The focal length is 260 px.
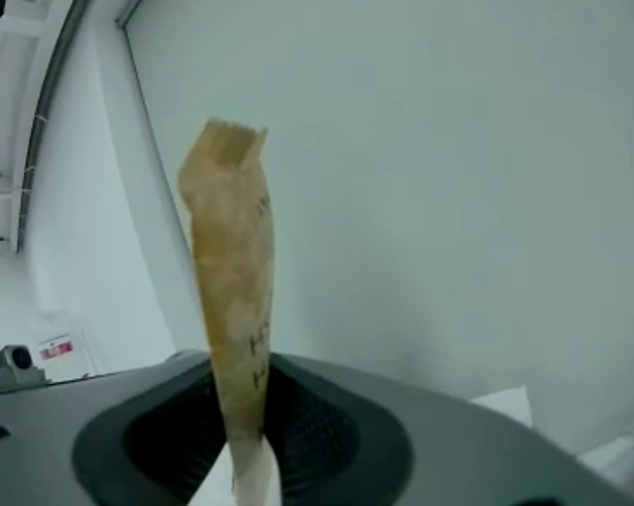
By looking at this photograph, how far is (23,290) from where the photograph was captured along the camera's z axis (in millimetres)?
1926

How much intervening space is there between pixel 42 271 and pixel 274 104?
2.436m

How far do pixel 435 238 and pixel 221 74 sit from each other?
2.261 feet

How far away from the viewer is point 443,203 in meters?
0.466

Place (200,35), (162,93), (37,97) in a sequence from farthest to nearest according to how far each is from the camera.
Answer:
(37,97), (162,93), (200,35)

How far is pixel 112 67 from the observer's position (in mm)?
681

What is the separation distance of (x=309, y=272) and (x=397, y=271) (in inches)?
7.65

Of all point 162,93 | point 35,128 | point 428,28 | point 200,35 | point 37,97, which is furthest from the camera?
point 35,128

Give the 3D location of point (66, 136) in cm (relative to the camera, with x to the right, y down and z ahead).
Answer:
(-121.0, -56.3, 83.2)

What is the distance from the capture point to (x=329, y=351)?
0.615 m

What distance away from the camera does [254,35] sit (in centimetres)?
54.1

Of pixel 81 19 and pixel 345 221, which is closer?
pixel 345 221

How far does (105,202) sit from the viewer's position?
697mm

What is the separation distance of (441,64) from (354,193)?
0.307 m

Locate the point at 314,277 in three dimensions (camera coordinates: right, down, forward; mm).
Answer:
(-5, 57, 600)

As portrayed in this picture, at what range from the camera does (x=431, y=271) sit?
497 millimetres

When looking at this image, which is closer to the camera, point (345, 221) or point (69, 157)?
point (345, 221)

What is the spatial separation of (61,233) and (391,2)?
5.727ft

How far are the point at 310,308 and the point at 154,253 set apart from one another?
0.491 metres

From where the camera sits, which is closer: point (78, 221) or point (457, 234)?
point (457, 234)

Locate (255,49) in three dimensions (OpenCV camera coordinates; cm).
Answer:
(-13.9, -53.2, 54.8)

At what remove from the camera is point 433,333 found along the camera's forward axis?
0.513 meters

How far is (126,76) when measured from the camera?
73.1cm
